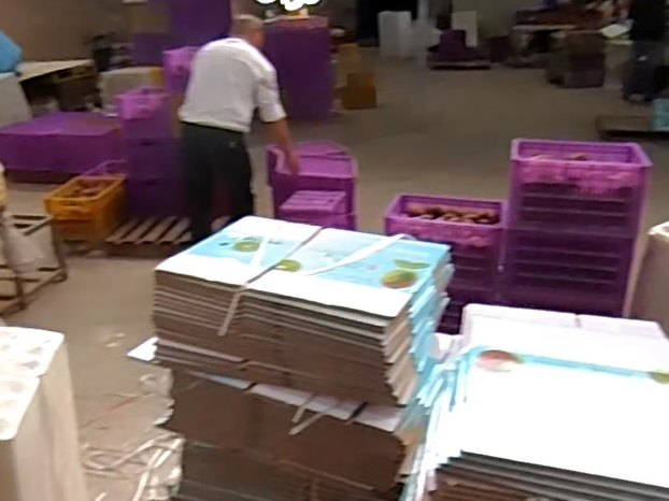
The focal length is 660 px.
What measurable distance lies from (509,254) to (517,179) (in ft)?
0.89

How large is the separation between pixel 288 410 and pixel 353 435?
0.13 m

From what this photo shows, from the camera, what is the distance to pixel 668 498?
0.71m

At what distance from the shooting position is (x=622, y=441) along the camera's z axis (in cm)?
78.2

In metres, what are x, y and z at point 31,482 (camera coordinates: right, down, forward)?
(-0.705, 0.540, 1.525)

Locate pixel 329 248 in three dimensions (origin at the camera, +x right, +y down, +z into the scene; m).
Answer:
(-0.010, -0.003, 1.354)

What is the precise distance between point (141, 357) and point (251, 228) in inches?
14.45

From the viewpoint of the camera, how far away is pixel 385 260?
1.32 meters

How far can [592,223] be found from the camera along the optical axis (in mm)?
2250

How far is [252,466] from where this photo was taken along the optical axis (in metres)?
1.31

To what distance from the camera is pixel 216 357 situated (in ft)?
4.08

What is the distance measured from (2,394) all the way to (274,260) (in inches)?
28.50

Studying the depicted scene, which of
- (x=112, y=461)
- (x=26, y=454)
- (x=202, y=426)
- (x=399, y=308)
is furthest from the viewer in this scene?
(x=112, y=461)

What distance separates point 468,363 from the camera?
0.92 metres

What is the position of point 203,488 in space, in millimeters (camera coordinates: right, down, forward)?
(-276, 504, 1385)

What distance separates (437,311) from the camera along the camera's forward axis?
1.34m

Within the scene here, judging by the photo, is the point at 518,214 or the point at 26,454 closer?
the point at 26,454

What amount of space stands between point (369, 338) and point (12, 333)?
1066mm

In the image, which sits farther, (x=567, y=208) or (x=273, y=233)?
(x=567, y=208)

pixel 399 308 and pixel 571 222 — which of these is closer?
pixel 399 308

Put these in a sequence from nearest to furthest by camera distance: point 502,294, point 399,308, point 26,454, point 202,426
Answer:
point 399,308 < point 202,426 < point 26,454 < point 502,294

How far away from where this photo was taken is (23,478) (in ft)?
4.88

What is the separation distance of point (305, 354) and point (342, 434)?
0.528 feet
